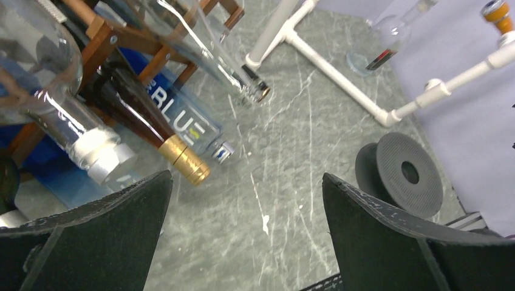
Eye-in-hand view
**Question:** Is the wine bottle near x=115, y=91 within a radius of 46 cm around the gripper fingertips?
A) No B) Yes
**Answer:** B

**Question:** Hey, is the rack near x=110, y=36 within 9 cm of your fingertips right now?
A) Yes B) No
**Answer:** B

**Question:** Check the distance from my fingertips to the silver cap near x=115, y=162.
A) 19 cm B) 9 cm C) 38 cm
**Answer:** B

